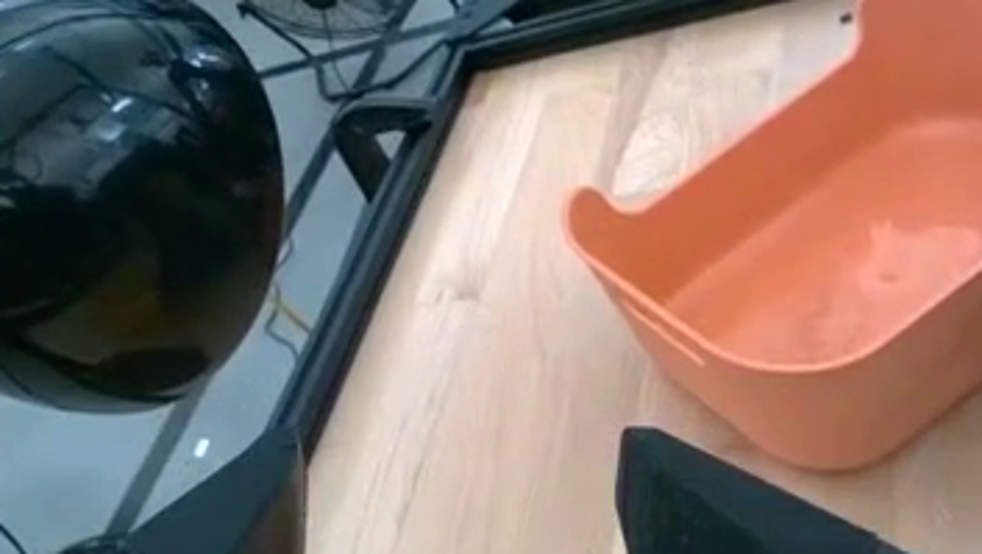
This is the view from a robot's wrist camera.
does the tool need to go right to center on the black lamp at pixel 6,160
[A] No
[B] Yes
[A] No
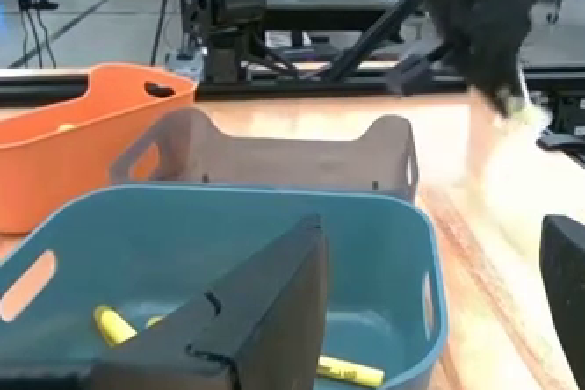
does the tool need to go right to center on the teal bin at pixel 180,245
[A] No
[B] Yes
[A] No
